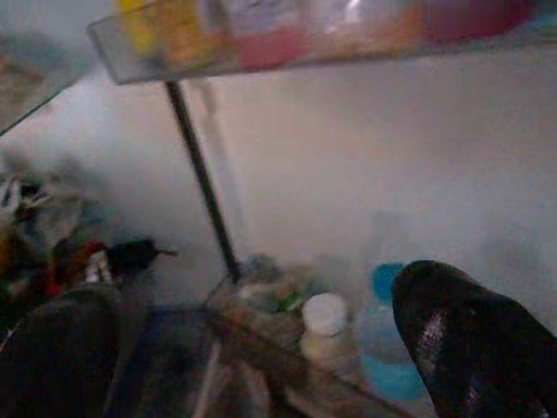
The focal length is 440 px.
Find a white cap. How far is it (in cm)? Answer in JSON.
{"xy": [325, 311], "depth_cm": 47.4}
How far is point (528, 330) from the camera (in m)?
0.070
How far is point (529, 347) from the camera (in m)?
0.067
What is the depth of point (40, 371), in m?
0.066
